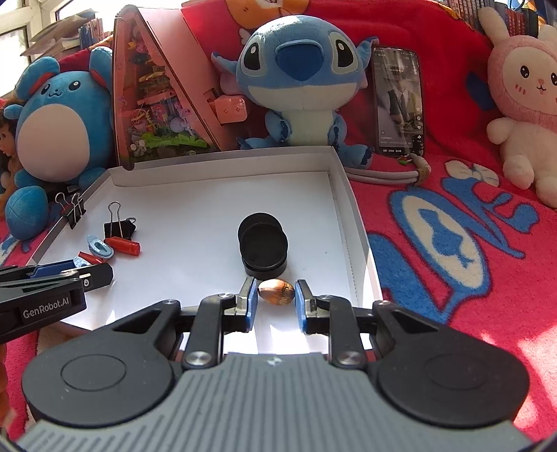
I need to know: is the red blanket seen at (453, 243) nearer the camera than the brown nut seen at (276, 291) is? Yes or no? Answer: No.
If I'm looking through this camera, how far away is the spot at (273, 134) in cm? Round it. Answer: 29 cm.
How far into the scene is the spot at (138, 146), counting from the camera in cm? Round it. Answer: 32 cm.
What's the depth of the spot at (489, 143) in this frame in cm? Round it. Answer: 29 cm.
